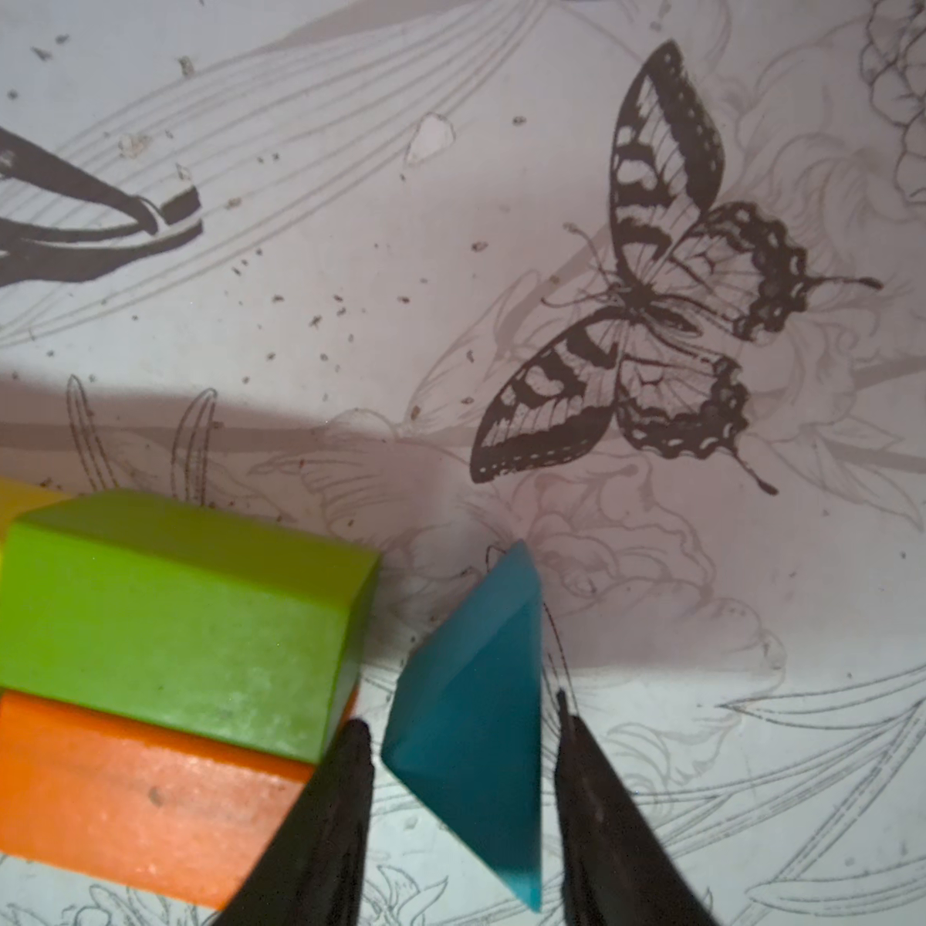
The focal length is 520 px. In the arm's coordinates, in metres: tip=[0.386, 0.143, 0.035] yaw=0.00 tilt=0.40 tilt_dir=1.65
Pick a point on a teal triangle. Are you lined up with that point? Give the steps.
Teal triangle: pixel (470, 723)
Going straight down, the gripper lands at: (465, 750)
Gap right in the picture: about 0.001 m
Gap up in the picture: about 0.008 m
Picture right, in the arm's axes = (cos(yaw), sin(yaw)) = (cos(0.00), sin(0.00)) = (1.000, 0.000)
Picture up, in the arm's axes = (-sin(yaw), cos(yaw)) = (0.000, 1.000)
Move = gap right * picture right + gap up * picture up = 0.001 * (1.000, 0.000) + 0.008 * (0.000, 1.000) = (0.001, 0.008) m
New position = tip + move = (0.386, 0.143) + (0.001, 0.008) = (0.387, 0.151) m
Distance to move = sqrt(0.001^2 + 0.008^2) = 0.008 m
Lined up (within 0.02 m)? 0.008 < 0.02, so yes
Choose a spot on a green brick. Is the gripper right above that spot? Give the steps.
Green brick: pixel (184, 619)
Going straight down, the gripper lands at: (465, 750)
Gap right in the picture: about -0.049 m
Gap up in the picture: about 0.024 m
Picture right, in the arm's axes = (cos(yaw), sin(yaw)) = (cos(0.00), sin(0.00)) = (1.000, 0.000)
Picture up, in the arm's axes = (-sin(yaw), cos(yaw)) = (0.000, 1.000)
Move = gap right * picture right + gap up * picture up = -0.049 * (1.000, 0.000) + 0.024 * (0.000, 1.000) = (-0.049, 0.024) m
New position = tip + move = (0.386, 0.143) + (-0.049, 0.024) = (0.337, 0.167) m
Distance to move = sqrt((-0.049)^2 + 0.024^2) = 0.055 m
Lined up (within 0.02 m)? 0.055 >= 0.02, so no
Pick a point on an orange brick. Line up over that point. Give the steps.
Orange brick: pixel (133, 795)
Going straight down, the gripper lands at: (465, 750)
Gap right in the picture: about -0.059 m
Gap up in the picture: about -0.007 m
Picture right, in the arm's axes = (cos(yaw), sin(yaw)) = (cos(0.00), sin(0.00)) = (1.000, 0.000)
Picture up, in the arm's axes = (-sin(yaw), cos(yaw)) = (0.000, 1.000)
Move = gap right * picture right + gap up * picture up = -0.059 * (1.000, 0.000) + (-0.007) * (0.000, 1.000) = (-0.059, -0.007) m
New position = tip + move = (0.386, 0.143) + (-0.059, -0.007) = (0.327, 0.136) m
Distance to move = sqrt((-0.059)^2 + (-0.007)^2) = 0.059 m
Lined up already (within 0.02 m)? 0.059 >= 0.02, so no
